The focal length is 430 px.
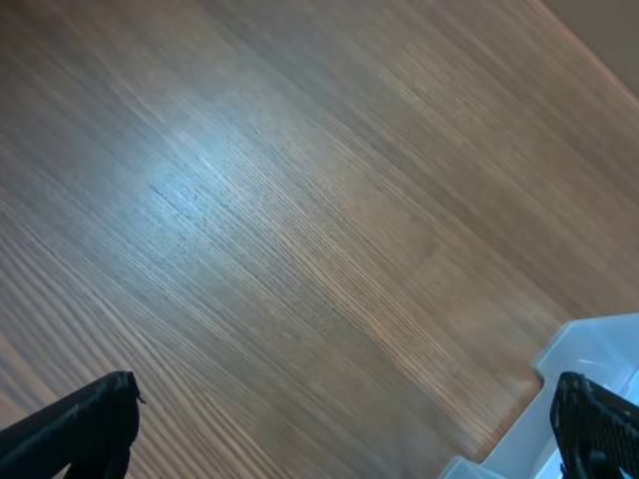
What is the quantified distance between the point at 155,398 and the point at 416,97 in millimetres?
340

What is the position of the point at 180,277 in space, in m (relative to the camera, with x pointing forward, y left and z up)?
(0.350, 0.110, -0.030)

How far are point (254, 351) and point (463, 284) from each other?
0.618ft

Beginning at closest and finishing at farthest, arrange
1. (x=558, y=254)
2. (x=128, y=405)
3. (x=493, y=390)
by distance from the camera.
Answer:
(x=128, y=405)
(x=493, y=390)
(x=558, y=254)

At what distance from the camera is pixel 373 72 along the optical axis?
0.40 meters

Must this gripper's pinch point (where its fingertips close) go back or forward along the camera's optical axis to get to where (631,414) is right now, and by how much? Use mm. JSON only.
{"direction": "back", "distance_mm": 26}

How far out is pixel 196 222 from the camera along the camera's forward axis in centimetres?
35.9

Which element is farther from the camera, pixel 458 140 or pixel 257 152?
pixel 458 140

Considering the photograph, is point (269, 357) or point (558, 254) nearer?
point (269, 357)

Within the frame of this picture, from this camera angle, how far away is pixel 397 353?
1.181 feet

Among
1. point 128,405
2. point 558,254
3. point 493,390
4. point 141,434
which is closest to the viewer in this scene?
point 128,405

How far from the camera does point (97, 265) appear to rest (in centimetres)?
34.5

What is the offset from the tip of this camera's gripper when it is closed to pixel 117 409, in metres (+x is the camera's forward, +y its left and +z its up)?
(-0.005, 0.046, 0.000)

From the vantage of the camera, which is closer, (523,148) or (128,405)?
(128,405)

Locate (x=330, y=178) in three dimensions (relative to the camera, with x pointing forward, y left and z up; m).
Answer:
(0.379, -0.010, 0.053)

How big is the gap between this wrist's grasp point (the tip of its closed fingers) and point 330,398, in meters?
0.27

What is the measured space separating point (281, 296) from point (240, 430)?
0.11m

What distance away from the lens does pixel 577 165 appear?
1.350 ft

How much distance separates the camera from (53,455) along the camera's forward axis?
7.2cm

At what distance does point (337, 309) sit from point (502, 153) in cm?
21.8

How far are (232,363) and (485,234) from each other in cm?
24.6

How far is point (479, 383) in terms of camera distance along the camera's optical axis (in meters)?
0.36

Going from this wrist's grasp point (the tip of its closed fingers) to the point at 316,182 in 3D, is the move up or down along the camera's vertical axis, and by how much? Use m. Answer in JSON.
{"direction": "up", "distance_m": 0.083}

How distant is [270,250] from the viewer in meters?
0.36

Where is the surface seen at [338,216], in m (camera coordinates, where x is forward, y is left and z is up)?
(0.374, -0.017, 0.020)

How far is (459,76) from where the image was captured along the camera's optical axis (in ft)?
1.35

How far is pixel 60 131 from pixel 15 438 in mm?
353
